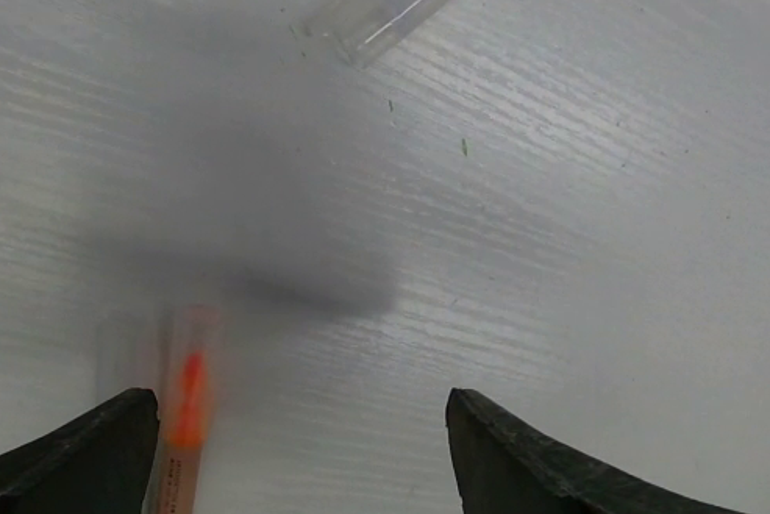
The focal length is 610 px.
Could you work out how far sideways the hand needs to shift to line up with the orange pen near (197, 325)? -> Left 2.8 centimeters
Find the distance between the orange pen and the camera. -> ~16.3 centimeters
